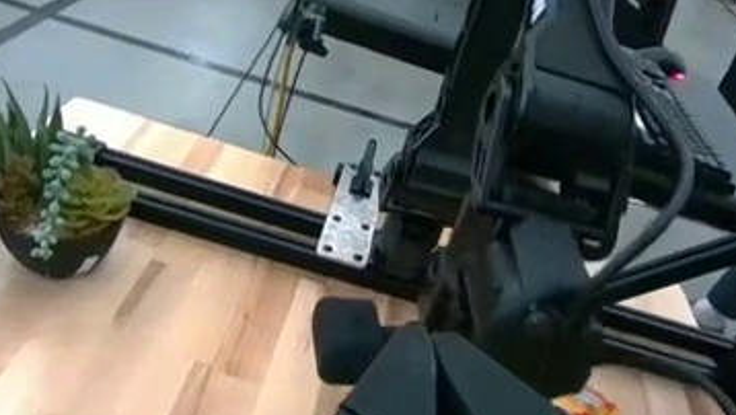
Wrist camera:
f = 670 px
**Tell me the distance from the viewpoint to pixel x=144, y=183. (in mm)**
670 millimetres.

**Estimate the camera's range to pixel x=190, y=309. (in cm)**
56.2 centimetres.

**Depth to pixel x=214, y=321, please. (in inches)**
21.9 inches.

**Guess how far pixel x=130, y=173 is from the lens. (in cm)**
67.1 centimetres.

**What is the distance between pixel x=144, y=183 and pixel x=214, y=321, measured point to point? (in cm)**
19.0 centimetres.

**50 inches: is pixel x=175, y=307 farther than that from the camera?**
No.

